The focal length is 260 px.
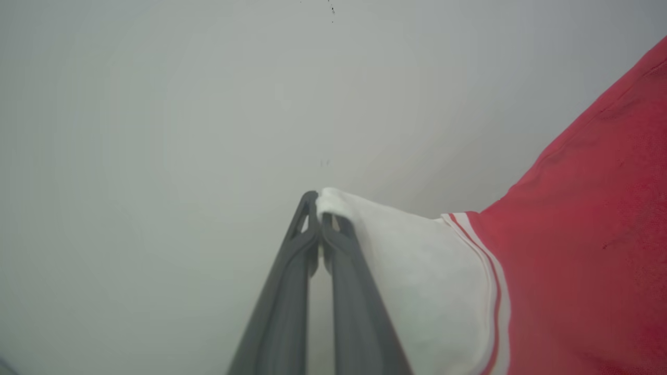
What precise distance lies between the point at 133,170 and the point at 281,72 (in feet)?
0.896

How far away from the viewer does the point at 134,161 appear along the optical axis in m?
0.376

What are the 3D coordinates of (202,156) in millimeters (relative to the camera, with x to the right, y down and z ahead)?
(-207, -37, 402)

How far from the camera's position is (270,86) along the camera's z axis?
410 millimetres

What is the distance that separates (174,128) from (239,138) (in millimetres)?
96

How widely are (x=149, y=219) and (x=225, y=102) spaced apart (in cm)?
22.1

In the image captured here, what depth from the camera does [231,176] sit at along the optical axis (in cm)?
42.3

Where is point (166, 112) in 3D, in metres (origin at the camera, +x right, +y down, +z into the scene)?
(-0.249, -0.101, 0.376)

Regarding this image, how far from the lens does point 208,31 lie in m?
0.369

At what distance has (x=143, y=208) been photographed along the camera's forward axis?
39.3cm

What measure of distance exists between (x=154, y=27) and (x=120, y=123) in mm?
146

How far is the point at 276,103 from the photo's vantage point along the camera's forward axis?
16.48 inches

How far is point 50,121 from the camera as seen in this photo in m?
0.333

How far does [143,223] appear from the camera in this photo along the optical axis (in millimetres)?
398

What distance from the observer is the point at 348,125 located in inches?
18.47

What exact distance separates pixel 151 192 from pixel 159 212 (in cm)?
3.3

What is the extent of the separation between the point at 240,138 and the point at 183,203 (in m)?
0.141

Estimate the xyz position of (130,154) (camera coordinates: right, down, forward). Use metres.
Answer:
(-0.303, -0.038, 0.373)
